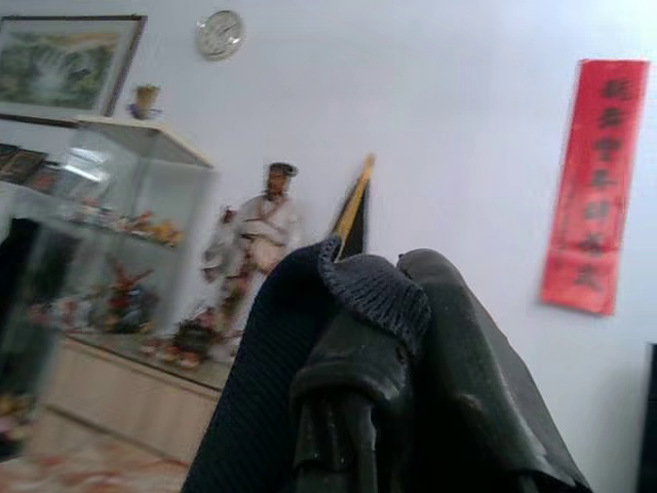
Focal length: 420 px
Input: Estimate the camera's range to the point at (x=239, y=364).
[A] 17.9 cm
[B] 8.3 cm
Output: B
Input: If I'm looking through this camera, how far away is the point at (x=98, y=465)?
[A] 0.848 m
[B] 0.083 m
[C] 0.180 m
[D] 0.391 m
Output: A
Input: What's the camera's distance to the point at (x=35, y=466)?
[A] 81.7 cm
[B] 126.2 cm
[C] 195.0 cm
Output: A
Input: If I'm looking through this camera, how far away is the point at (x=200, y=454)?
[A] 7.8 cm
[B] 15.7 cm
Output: A
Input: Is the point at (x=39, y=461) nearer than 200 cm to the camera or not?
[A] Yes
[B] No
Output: A
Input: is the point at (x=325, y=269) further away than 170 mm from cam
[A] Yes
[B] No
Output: B
